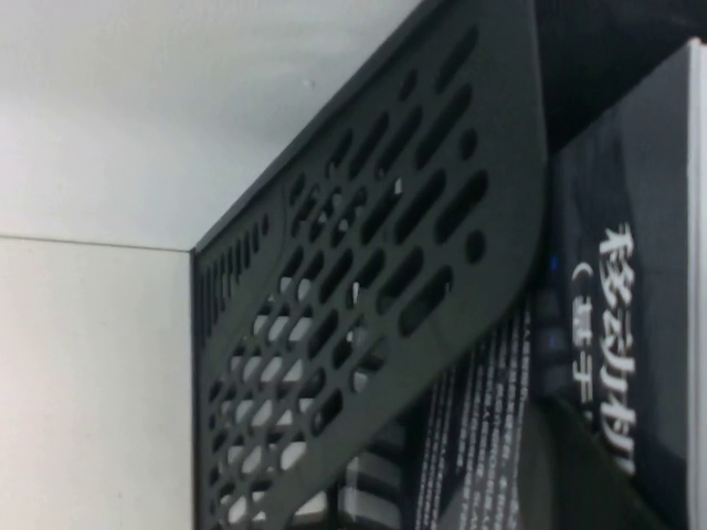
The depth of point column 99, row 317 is 15.0 inches.
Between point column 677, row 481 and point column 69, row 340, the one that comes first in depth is point column 677, row 481.
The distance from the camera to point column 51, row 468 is 13.7 inches.
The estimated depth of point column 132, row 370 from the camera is 15.1 inches.
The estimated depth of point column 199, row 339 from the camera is 15.8 inches.
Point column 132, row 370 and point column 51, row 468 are 2.6 inches apart.
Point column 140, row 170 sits 14.6 inches from the camera.
